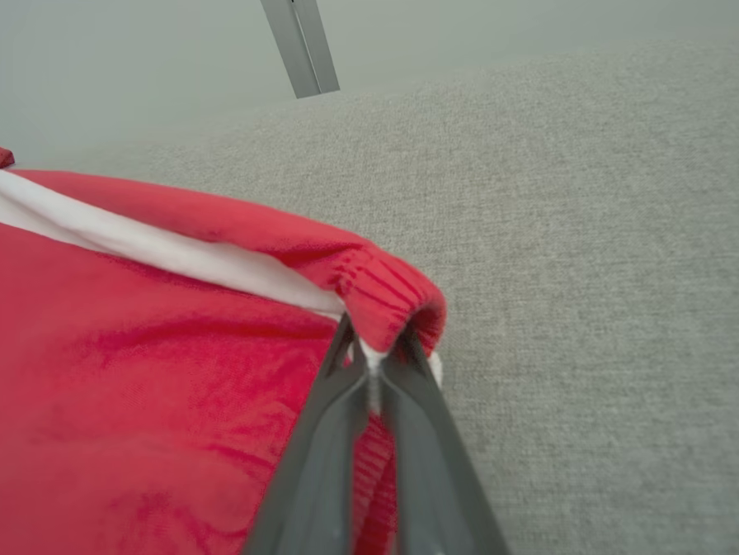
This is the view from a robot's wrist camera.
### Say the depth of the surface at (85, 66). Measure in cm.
63.4 cm

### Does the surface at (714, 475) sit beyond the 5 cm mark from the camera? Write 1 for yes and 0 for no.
1

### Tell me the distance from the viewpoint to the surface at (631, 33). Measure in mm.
511 mm

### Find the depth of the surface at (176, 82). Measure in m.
0.636 m

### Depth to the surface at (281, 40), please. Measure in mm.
573 mm

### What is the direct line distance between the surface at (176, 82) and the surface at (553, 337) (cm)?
71.0 cm

